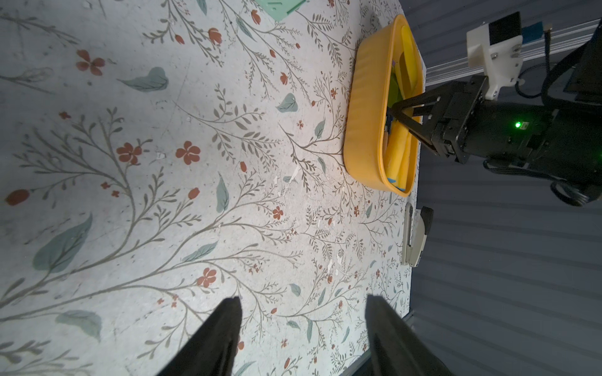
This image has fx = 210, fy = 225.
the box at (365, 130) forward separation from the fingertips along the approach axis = 22 centimeters
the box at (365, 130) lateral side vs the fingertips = right
